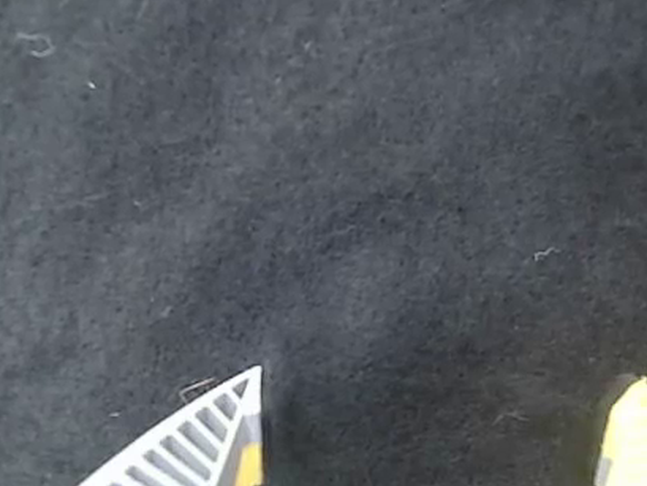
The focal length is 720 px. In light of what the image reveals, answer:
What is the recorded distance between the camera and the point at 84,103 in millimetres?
122

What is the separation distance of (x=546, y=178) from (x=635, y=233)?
0.72 inches

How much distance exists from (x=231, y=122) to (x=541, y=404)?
0.073m

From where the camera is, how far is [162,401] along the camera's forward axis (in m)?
0.125

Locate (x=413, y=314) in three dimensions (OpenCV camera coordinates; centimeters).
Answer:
(1.6, 1.3, 12.6)

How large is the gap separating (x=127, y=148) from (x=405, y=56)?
5.0 centimetres

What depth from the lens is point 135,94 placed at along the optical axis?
0.122 metres

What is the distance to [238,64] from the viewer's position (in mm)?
123

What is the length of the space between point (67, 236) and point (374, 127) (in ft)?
0.183

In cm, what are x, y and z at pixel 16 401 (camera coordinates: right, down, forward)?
(-5.4, 2.8, 12.5)

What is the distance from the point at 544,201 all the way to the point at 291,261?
0.147 ft

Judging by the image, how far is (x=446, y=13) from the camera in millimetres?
123

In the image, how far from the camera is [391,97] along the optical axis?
0.124 meters

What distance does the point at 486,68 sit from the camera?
0.124 m

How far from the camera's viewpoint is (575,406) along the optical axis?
5.03 inches

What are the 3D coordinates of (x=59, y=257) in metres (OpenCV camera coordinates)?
(-0.045, 0.002, 0.123)

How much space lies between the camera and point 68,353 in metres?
0.124

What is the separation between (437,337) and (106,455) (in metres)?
0.062
